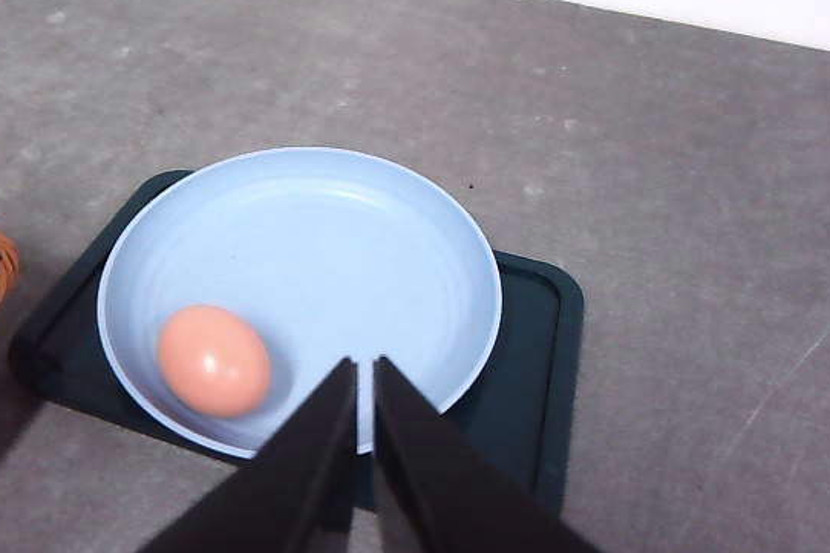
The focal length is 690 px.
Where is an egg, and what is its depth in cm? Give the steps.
Location: (215, 365)
Edges: (165, 322), (262, 400)
Size in pixels = sqrt((262 - 165)^2 + (400 - 322)^2) = 124 px
Real size ≈ 5.5 cm
Depth = focal length * real size / size in pixels = 690 * 5.5 / 124 = 30.6 cm
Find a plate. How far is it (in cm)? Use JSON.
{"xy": [337, 250], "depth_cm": 39.0}
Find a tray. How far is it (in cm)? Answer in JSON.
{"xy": [513, 412], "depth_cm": 33.2}
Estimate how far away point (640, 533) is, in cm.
29.9
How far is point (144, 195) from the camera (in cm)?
42.1
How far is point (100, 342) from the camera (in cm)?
34.8
